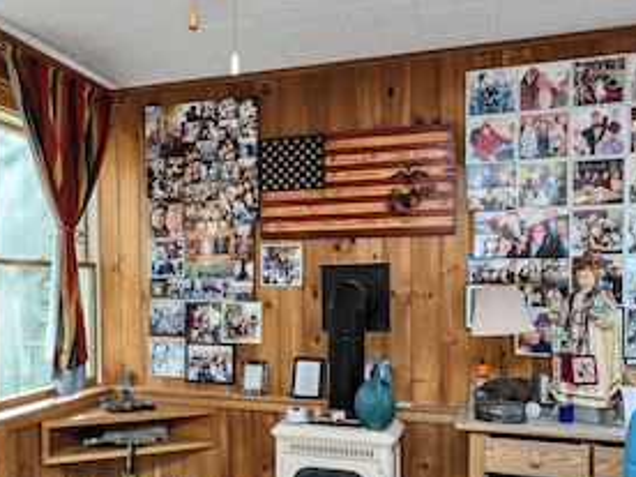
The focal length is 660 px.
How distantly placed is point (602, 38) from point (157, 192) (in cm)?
240

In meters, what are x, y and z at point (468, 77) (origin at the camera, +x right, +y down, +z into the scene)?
(0.73, -0.79, 3.55)

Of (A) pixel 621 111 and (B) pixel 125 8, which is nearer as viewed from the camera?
(B) pixel 125 8

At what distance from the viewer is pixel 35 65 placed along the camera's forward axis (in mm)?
3185

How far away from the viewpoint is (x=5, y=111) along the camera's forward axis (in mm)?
3101

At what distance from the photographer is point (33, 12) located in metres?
2.83

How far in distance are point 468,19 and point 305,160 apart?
1043mm

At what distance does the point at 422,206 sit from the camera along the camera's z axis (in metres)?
3.54

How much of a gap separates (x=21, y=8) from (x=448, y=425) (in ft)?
9.11

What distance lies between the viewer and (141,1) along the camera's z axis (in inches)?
109

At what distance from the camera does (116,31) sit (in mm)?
3069

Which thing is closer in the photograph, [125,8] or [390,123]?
[125,8]

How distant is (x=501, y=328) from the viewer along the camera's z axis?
3.06 m

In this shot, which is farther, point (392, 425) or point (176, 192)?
point (176, 192)

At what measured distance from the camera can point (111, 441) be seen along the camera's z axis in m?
3.28

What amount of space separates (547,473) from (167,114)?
2.75 meters

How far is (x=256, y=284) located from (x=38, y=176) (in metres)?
1.31

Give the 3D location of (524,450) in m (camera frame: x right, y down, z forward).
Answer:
(0.86, 0.91, 2.85)

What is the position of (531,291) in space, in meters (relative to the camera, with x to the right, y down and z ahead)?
(1.02, 0.28, 3.38)

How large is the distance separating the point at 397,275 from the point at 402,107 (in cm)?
88

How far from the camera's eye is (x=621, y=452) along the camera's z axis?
279cm
